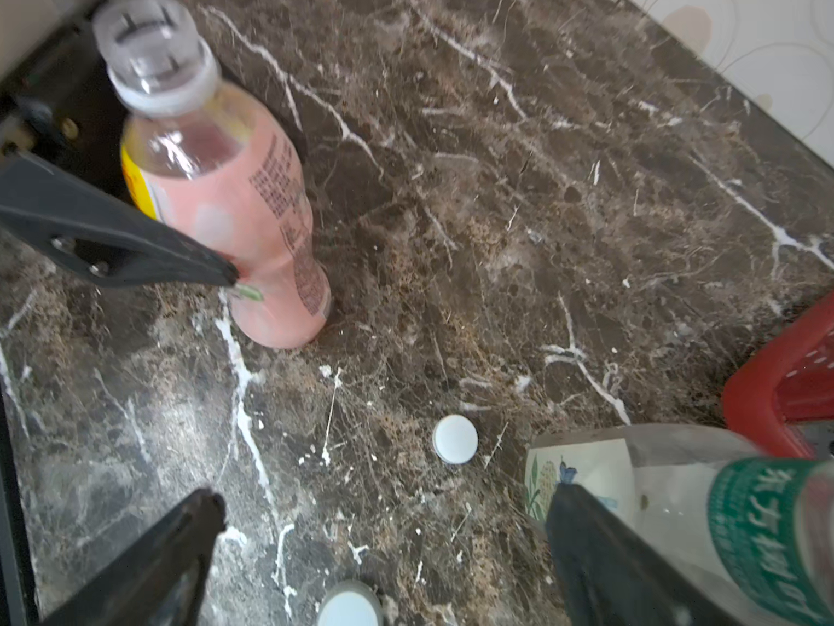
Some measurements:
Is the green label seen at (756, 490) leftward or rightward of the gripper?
right

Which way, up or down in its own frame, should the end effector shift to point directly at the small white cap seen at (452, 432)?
down

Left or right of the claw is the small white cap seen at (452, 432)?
right

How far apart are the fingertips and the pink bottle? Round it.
0.12 m

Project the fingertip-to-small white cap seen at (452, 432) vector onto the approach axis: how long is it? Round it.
0.13 m

